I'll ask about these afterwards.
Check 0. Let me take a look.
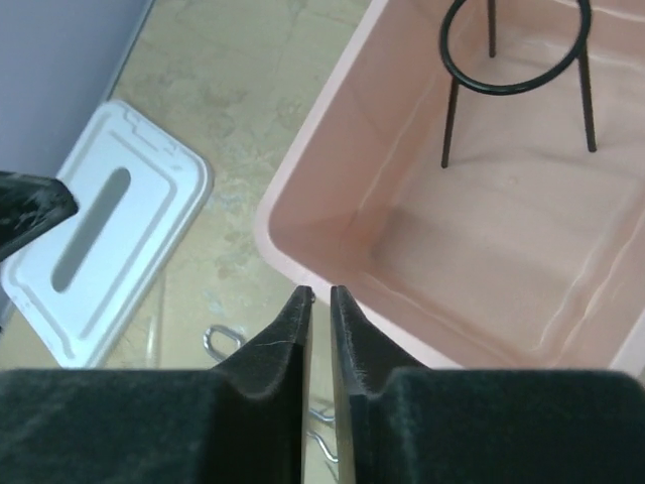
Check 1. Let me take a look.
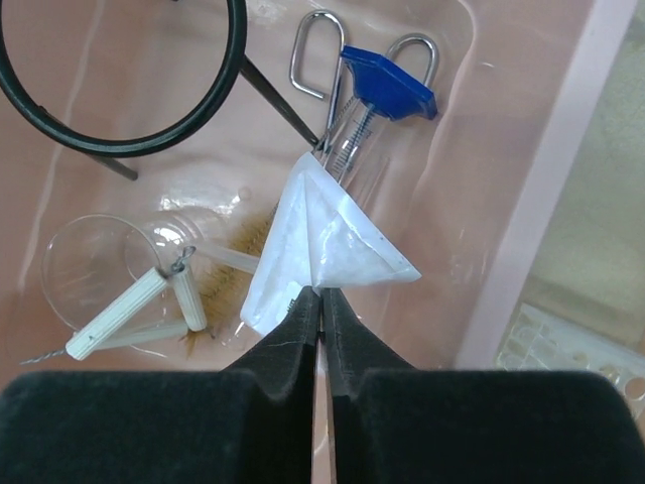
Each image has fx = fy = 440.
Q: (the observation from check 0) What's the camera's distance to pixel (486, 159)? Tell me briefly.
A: Estimated at 36.5 cm.
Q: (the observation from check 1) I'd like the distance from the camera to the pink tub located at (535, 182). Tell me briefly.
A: About 12.2 cm.
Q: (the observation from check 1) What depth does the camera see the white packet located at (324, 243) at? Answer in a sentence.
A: The white packet located at (324, 243) sits about 14.4 cm away.
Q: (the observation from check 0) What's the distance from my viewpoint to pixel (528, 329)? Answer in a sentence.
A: The depth is 32.7 cm.
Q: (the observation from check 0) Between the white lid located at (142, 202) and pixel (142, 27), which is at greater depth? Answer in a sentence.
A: Pixel (142, 27) is the farther one.
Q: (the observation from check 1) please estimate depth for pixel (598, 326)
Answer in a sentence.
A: I'd estimate 27.3 cm.
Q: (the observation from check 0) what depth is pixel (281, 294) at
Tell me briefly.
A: Depth: 42.1 cm.
